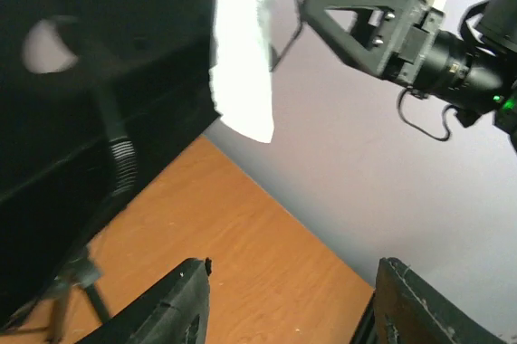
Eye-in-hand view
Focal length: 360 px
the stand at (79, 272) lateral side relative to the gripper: Left
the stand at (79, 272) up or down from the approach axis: Down
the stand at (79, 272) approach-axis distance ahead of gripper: 0.18m
